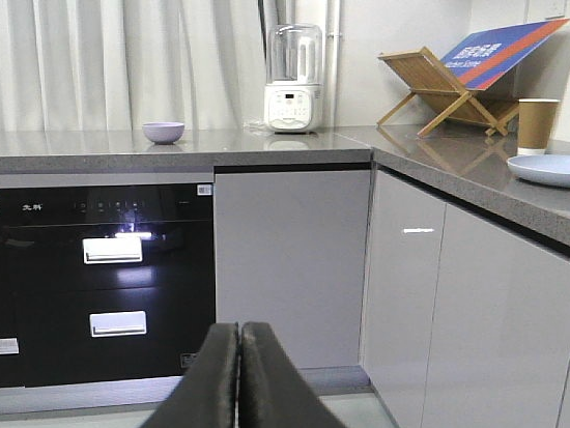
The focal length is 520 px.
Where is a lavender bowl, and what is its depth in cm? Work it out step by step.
Location: (164, 132)
Endpoints: (143, 133), (182, 133)
Span in the image = 182 − 143 = 39 px
Real span ≈ 11.7 cm
Depth = focal length × real span / span in the image = 520 × 11.7 / 39 = 156.0 cm
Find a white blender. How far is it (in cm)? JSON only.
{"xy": [293, 78], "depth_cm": 182.3}
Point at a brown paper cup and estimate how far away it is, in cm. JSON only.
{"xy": [536, 125], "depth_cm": 123.0}
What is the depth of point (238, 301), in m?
1.58
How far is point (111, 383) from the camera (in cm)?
163.3
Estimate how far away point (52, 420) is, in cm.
162.1
